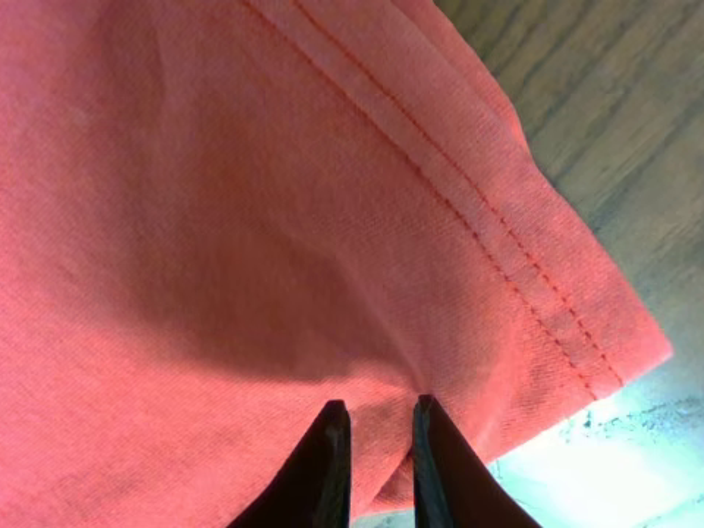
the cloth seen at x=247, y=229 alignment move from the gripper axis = 0.03 m to the left, 0.04 m up
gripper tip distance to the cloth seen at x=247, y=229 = 0.05 m
